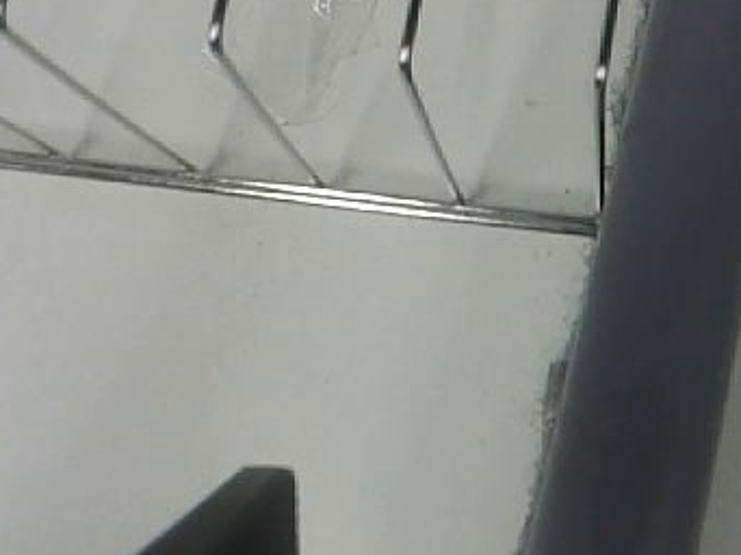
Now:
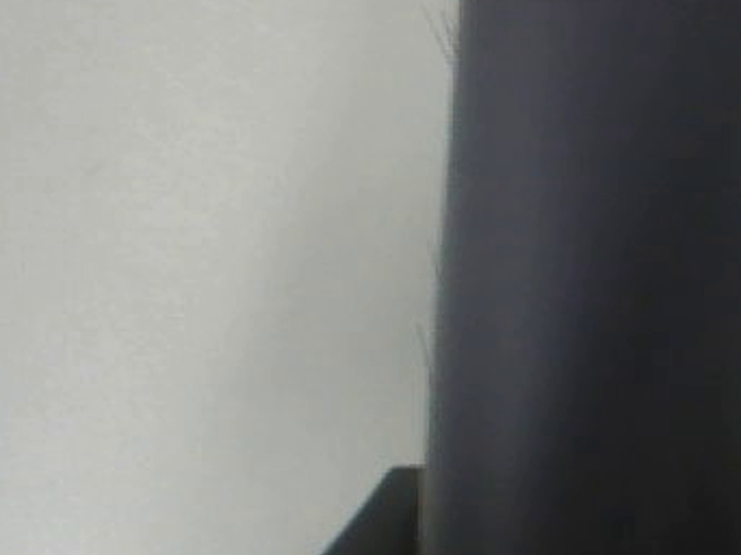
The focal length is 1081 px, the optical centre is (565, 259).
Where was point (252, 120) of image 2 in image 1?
out of view
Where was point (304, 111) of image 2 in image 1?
out of view
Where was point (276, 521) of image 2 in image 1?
out of view
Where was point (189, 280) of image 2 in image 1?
out of view
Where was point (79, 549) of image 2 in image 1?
out of view
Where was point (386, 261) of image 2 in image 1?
out of view
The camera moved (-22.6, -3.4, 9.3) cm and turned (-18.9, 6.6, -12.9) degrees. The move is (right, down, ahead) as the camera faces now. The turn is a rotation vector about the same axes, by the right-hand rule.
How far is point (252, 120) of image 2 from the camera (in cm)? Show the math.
Same point in image 1: out of view, so can't triangulate
Depth ~ 18.1 cm
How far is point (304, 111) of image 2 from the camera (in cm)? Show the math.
Same point in image 1: out of view, so can't triangulate
Depth ~ 18.1 cm
